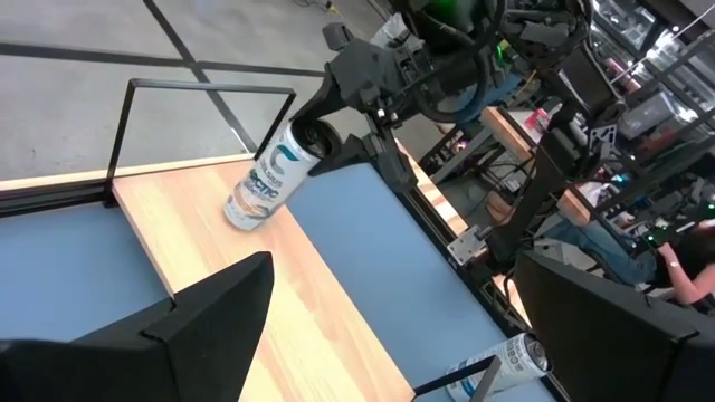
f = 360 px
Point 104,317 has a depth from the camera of 37.4 centimetres.
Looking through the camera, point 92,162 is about 136.2 centimetres away.
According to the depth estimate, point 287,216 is 53.4 centimetres from the camera.
